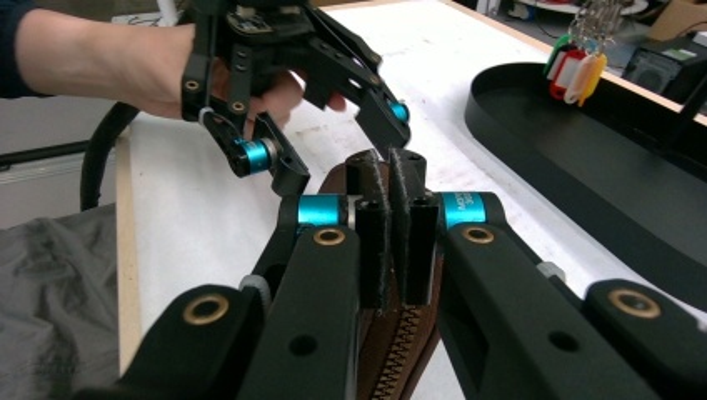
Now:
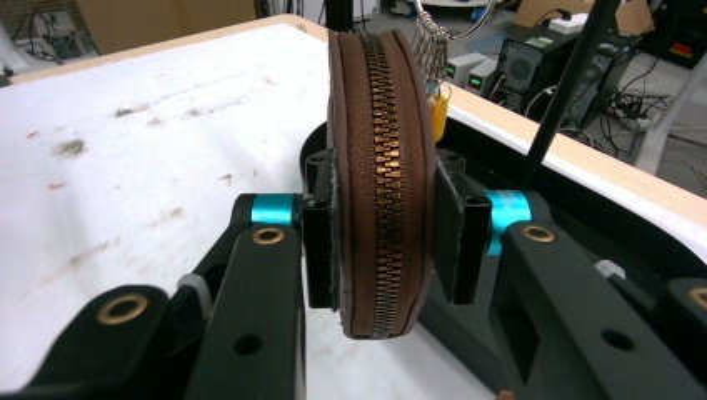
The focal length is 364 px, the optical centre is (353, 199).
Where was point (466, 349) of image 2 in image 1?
[611, 228]
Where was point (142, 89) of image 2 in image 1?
hidden
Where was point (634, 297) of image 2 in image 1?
on the gripper
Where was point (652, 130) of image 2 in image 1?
out of view
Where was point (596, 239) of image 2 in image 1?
out of view
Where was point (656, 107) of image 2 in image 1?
out of view
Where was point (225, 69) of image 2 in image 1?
[388, 28]
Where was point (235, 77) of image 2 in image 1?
[397, 35]
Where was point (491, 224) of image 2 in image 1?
on the gripper
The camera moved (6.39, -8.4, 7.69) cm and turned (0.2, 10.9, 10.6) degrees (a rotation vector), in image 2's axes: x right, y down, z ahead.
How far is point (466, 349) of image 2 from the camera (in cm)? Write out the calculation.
Match in image 1: (611, 228)
Lens distortion: small
Without the rotation = (611, 228) rotated by (-0.2, -10.9, -10.6) degrees = (520, 189)
Parallax in y = 189 - 349 = -160 px
Pixels from centre = 189 - 199 = -10 px
Depth = (focal length * move down - pixels from centre * move ahead) / parallax = (364 * (-8.4) - (-10) * 7.69) / (-160) = (-3057.6 - (-76.9)) / (-160) = -2980.7 / (-160) = 18.6 cm
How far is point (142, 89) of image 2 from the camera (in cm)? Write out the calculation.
Match in image 1: hidden, so can't triangulate
Estimated depth ≈ 41.4 cm
